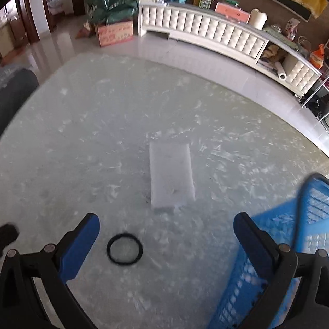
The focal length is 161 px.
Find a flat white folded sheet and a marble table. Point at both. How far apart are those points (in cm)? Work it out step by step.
Flat white folded sheet: at (171, 175), depth: about 19.4 cm
Marble table: at (87, 136), depth: about 22.0 cm
Difference in the image plane: about 13.8 cm
Depth difference = 22.0 - 19.4 = 2.6 cm
Straight-line distance = sqrt(difference in the image plane^2 + depth difference^2) = sqrt(13.8^2 + 2.6^2) = 14.0 cm
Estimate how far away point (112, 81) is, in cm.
27.1
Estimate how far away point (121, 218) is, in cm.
18.3
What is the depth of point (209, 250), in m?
0.178
